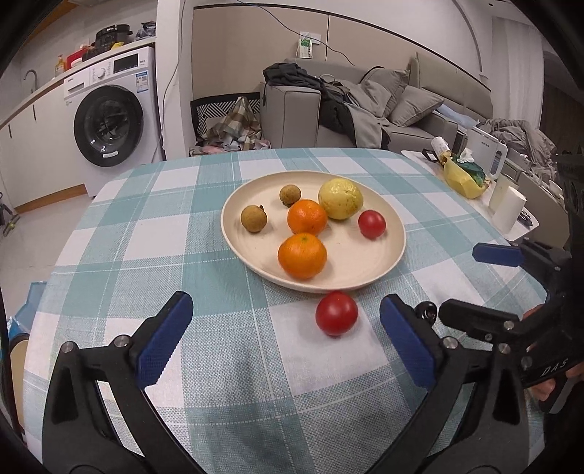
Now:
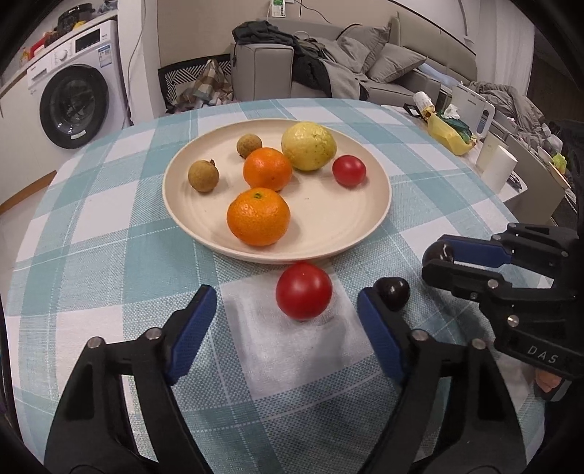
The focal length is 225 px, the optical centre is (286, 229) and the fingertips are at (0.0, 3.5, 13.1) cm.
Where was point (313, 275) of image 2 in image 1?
[345, 302]
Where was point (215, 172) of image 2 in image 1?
[265, 216]
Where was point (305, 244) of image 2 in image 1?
[337, 278]
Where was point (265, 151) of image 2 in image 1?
[307, 203]
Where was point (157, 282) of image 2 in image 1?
[214, 301]
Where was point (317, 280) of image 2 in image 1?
[347, 305]
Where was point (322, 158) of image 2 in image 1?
[351, 210]
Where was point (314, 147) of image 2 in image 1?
[346, 201]
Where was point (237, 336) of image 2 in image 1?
[282, 346]
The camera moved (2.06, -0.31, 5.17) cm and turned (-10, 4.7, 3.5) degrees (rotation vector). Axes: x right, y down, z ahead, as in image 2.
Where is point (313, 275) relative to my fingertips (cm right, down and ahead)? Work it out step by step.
Match in image 1: (345, 302)
Lens distortion: too large to triangulate
Depth ≈ 13.8 cm
Right of the camera = (x − centre x) × depth ÷ focal length = (313 − 286) × 13.8 ÷ 225 = 1.7 cm
Down from the camera = (y − centre y) × depth ÷ focal length = (275 − 229) × 13.8 ÷ 225 = 2.8 cm
Offset = (right, down, depth) − fingertips = (1.7, 2.8, 13.8) − (0.0, 3.5, 13.1) = (1.7, -0.7, 0.7) cm
Is that point where the fingertips would close? maybe
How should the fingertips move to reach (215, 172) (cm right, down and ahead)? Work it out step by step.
Match in image 1: (265, 216)
Lens distortion: too large to triangulate
Depth ≈ 21.2 cm
Right of the camera ≈ -7.1 cm
Down from the camera ≈ -5.7 cm
Offset = (right, down, depth) − fingertips = (-7.1, -5.7, 21.2) − (0.0, 3.5, 13.1) = (-7.1, -9.2, 8.1) cm
Is that point where the fingertips would close? no
